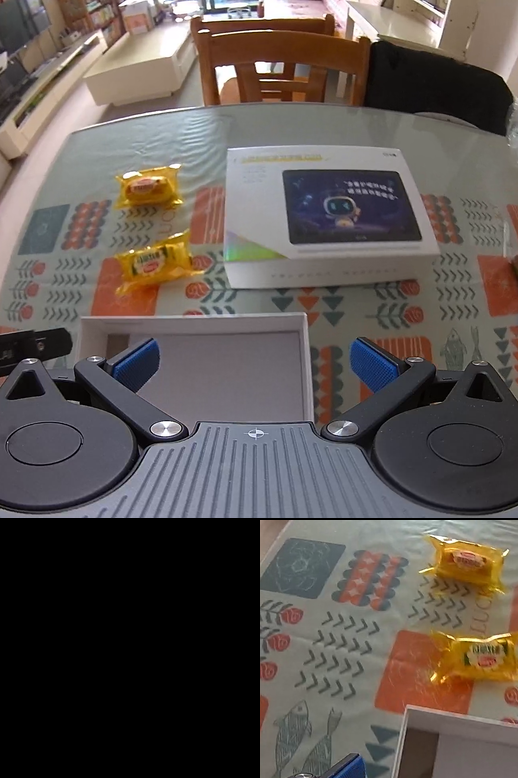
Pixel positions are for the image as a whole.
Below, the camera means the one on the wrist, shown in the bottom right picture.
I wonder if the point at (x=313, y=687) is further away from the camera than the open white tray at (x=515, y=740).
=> yes
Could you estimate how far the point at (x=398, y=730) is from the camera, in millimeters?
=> Maybe 326 millimeters.
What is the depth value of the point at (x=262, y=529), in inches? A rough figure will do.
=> 61 inches, roughly.
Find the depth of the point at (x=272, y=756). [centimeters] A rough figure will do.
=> The camera is 32 centimeters from the point at (x=272, y=756).
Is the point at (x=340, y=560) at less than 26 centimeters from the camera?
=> no
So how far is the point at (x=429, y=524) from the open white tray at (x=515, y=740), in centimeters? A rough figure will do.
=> I'd say 34 centimeters.
